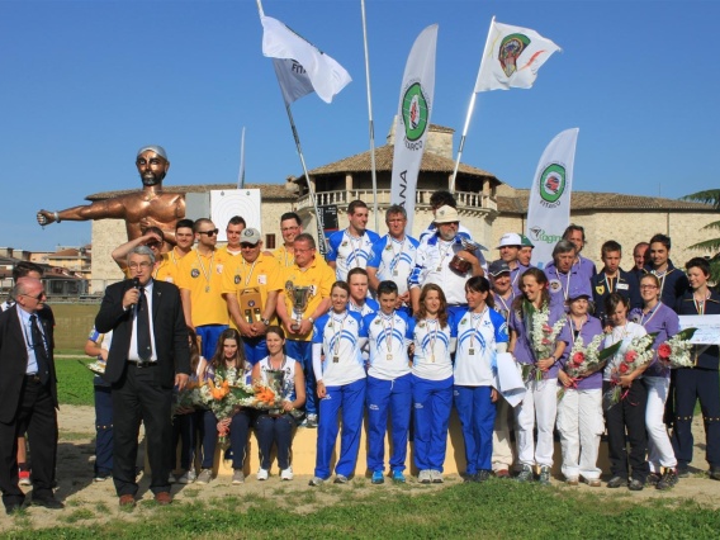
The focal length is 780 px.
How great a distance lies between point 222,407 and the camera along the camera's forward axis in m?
7.66

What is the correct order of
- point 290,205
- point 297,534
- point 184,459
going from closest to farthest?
point 297,534
point 184,459
point 290,205

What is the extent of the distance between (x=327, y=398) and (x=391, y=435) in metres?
0.86

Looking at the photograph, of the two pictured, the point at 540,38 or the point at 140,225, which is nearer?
the point at 140,225

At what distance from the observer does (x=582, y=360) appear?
7.40 m

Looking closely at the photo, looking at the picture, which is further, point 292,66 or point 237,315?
point 292,66

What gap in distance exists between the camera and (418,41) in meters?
10.6

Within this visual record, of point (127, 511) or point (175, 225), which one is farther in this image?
point (175, 225)

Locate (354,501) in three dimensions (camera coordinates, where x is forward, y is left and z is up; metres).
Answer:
(6.72, 0.05, -1.99)

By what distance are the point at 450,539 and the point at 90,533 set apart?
2.61 meters

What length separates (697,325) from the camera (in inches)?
302

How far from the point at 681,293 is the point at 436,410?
2939mm

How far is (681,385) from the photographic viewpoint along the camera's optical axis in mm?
7864

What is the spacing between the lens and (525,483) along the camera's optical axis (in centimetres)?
714

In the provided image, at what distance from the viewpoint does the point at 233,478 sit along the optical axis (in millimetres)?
7615

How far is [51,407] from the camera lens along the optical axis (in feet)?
22.5

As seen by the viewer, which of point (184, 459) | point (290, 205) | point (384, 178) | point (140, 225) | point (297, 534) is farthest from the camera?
point (290, 205)

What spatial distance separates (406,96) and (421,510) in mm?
6309

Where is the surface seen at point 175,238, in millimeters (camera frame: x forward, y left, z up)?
(9013, 2135, 359)

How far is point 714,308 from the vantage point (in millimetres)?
7889

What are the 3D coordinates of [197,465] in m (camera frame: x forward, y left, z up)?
(8.05, 1.68, -2.03)

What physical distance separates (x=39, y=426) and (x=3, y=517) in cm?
79

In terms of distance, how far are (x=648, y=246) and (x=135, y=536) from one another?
619 centimetres
